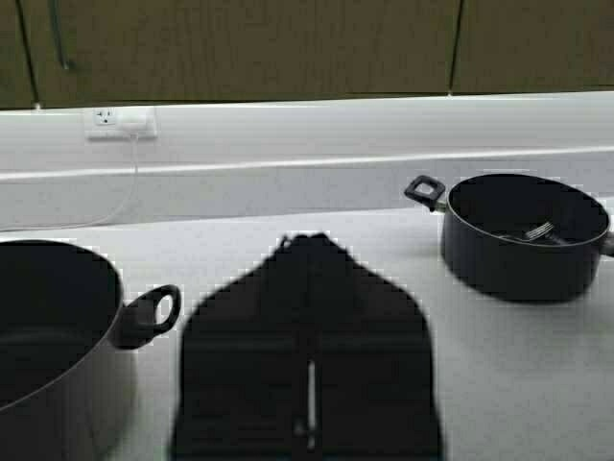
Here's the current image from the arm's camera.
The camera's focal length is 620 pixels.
Query: What's the z-distance of point (255, 139) from the camera?
Result: Approx. 97.5 cm.
Query: What's the z-distance of point (463, 265) from the camera?
Result: Approx. 85.1 cm.
Query: What's the z-distance of point (177, 116) from the camera?
Result: Approx. 94.3 cm.
Query: What's the z-distance of point (587, 400) from the camera?
Result: Approx. 67.1 cm.
